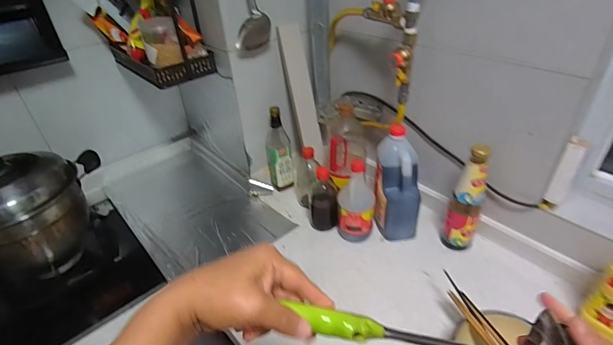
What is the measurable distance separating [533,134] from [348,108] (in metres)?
0.404

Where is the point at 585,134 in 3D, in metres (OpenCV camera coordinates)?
(0.598, -0.081, 0.747)

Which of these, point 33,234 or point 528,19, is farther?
point 33,234

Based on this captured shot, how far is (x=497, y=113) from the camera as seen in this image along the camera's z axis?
75.3 cm

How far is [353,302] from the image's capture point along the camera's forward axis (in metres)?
0.762

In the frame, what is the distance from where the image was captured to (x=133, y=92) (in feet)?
3.838

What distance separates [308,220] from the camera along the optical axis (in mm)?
975

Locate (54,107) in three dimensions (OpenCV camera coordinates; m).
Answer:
(-0.762, -0.197, 1.049)

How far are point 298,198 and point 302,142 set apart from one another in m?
0.169

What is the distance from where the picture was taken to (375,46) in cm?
93.6

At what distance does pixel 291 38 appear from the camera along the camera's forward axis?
0.928 m

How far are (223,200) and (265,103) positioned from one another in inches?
12.94

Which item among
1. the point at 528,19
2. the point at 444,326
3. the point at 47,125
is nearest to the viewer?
the point at 528,19

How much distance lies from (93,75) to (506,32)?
1.112m

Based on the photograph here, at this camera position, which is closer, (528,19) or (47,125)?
(528,19)

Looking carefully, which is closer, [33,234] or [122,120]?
[33,234]

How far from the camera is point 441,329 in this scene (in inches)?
27.40

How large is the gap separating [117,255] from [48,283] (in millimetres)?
178

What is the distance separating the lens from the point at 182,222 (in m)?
1.002

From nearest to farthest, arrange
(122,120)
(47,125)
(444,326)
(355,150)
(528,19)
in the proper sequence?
(528,19) → (444,326) → (355,150) → (47,125) → (122,120)

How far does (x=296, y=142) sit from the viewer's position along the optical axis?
1.084 meters

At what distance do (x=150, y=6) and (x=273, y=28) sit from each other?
11.98 inches

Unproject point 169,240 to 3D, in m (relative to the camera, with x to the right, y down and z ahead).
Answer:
(-0.372, 0.184, 0.945)
